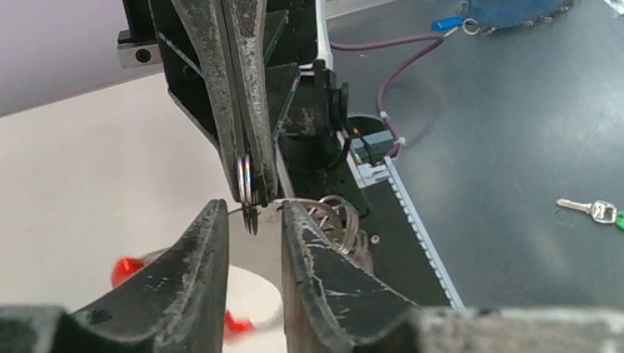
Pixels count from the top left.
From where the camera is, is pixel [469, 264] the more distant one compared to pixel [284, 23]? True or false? true
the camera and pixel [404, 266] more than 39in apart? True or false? false
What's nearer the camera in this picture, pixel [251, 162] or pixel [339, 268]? pixel [339, 268]
